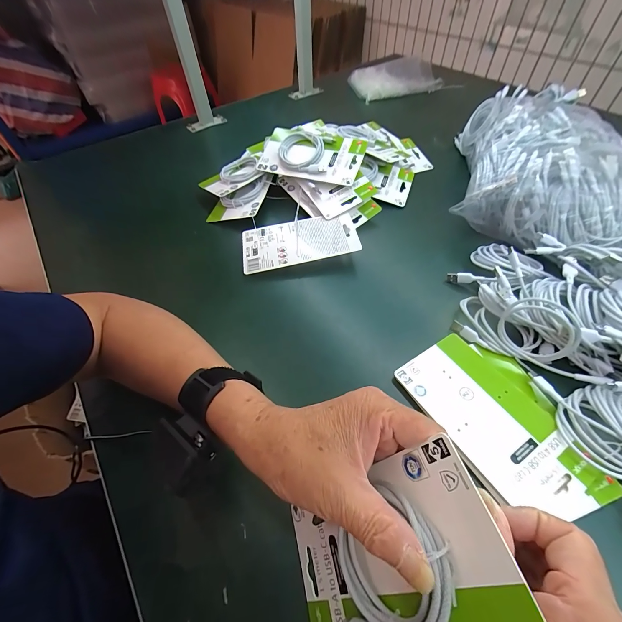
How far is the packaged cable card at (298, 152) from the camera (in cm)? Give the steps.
Opposite edges: (264, 146), (361, 163)
True size ≈ 17.9 cm
Apparent size = √((361 − 264)² + (163 − 146)²) = 98 px
Focal length ≈ 300 px
Depth = focal length × true size / apparent size = 300 × 17.9 / 98 = 54.8 cm
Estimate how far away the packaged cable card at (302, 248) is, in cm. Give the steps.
Opposite edges: (242, 253), (356, 230)
True size ≈ 18.5 cm
Apparent size = √((356 − 242)² + (253 − 230)²) = 116 px
Depth = focal length × true size / apparent size = 300 × 18.5 / 116 = 47.8 cm
